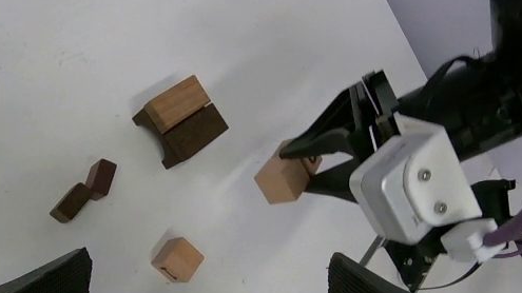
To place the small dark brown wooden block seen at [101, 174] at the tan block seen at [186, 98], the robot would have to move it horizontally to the right in the image.
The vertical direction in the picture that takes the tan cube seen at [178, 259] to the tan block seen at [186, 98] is up.
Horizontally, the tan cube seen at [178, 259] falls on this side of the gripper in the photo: left
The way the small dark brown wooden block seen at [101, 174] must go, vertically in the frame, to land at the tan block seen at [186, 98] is up.
